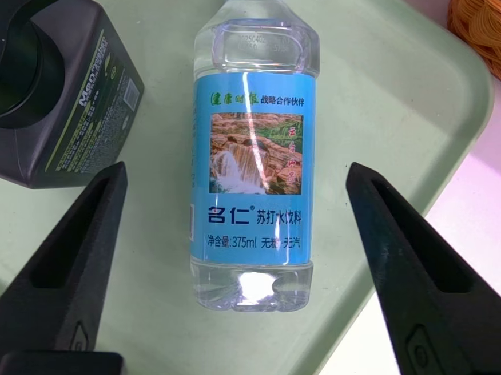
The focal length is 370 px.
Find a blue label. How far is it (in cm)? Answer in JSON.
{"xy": [254, 105], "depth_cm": 15.7}
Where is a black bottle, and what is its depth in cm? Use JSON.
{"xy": [0, 53], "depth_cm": 7.9}
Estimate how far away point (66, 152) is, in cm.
13.0
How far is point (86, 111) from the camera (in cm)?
13.0
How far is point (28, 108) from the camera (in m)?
0.10
